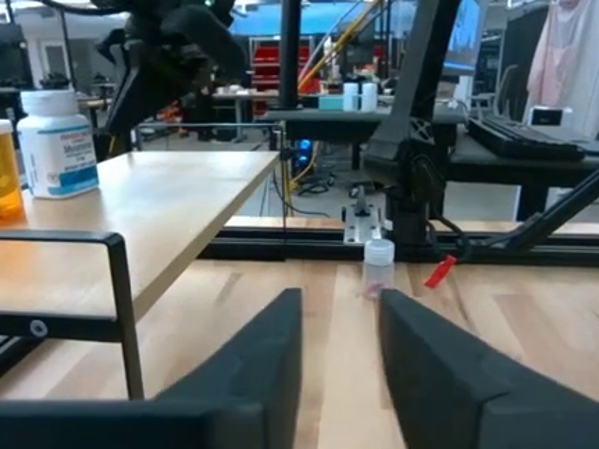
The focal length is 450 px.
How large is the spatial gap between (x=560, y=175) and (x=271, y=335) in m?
0.958

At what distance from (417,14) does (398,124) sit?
0.126m

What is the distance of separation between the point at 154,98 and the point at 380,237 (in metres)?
0.345

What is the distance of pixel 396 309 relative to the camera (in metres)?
0.091

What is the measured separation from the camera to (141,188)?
0.395m

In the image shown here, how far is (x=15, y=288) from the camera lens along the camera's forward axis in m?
0.209

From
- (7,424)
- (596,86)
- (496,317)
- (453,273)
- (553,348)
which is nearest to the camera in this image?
(7,424)

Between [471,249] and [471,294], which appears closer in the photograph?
[471,294]

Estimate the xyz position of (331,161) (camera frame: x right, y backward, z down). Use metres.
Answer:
(0.272, -3.831, -0.529)

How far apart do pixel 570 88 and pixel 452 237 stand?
3795 millimetres

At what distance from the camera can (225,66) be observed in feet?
1.108

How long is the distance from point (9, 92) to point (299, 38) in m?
3.229

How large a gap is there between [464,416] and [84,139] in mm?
391

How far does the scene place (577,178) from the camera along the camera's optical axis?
87.1 centimetres

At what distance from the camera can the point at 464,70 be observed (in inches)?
43.93

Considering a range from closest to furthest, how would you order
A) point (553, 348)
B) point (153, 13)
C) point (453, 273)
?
point (153, 13) < point (553, 348) < point (453, 273)

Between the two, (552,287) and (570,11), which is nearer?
(552,287)

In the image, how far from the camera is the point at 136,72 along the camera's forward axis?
14.33 inches

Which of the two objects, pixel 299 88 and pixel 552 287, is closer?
pixel 552 287

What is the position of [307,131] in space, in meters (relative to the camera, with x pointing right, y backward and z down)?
(0.020, -1.062, -0.218)

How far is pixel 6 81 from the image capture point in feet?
11.414

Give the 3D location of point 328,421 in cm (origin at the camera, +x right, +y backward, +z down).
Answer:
(2.1, -32.4, 14.3)

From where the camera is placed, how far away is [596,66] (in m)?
3.530
